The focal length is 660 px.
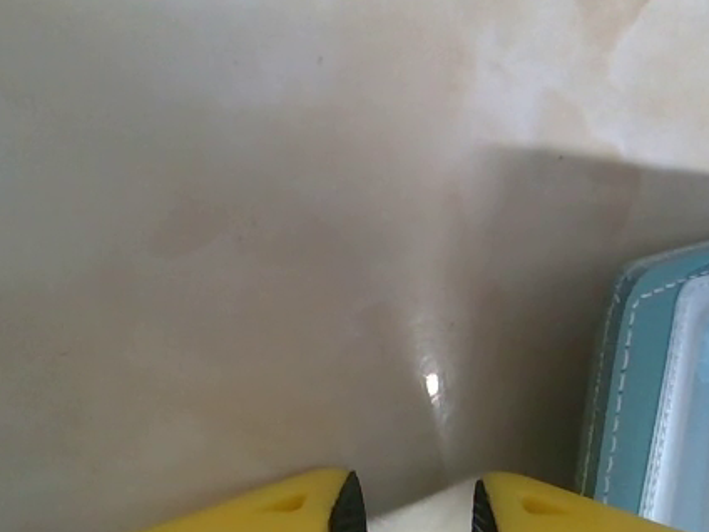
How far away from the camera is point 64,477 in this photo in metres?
0.08

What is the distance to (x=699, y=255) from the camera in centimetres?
8.6

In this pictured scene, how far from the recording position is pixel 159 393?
80mm

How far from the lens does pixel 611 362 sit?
8.4cm

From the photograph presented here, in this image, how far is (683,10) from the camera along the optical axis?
92 mm

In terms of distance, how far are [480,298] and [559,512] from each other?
1.19 inches

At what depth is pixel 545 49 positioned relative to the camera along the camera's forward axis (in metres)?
0.09

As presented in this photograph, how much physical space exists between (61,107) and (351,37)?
0.03m

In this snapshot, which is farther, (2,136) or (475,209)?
(475,209)

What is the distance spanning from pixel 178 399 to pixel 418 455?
0.04 meters

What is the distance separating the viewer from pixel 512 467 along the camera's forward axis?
103 mm

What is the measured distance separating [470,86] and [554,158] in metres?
0.02

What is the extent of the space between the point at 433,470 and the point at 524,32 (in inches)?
2.49

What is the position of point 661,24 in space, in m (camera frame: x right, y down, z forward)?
(0.045, -0.035, 0.092)

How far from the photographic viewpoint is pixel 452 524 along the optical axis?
0.10 metres

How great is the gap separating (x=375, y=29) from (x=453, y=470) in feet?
0.21

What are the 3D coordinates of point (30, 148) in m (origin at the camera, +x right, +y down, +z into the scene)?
(-0.032, -0.012, 0.068)

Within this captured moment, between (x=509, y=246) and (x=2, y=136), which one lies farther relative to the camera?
(x=509, y=246)

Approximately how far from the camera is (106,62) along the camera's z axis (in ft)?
0.23

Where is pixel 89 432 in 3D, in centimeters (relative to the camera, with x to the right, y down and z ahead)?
(-3.0, 1.9, 7.8)
